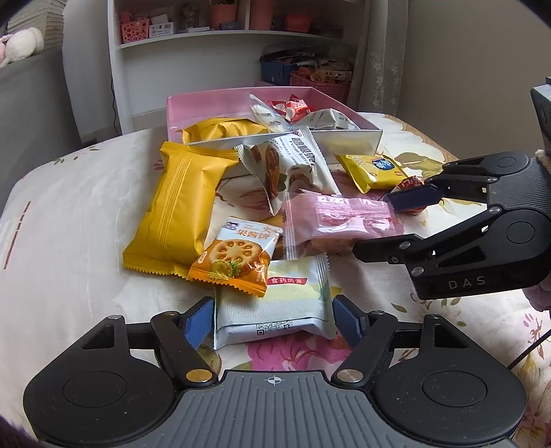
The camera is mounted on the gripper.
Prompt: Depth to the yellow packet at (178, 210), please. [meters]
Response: 0.168 m

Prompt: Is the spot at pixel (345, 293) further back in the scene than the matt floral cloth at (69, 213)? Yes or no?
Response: No

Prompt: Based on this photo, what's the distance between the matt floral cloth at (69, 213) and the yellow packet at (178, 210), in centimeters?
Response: 15.8 cm

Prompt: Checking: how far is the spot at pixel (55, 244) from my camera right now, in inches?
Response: 7.1 in

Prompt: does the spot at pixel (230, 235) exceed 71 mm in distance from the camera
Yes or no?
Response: Yes

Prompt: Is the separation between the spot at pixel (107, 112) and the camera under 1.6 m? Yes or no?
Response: Yes

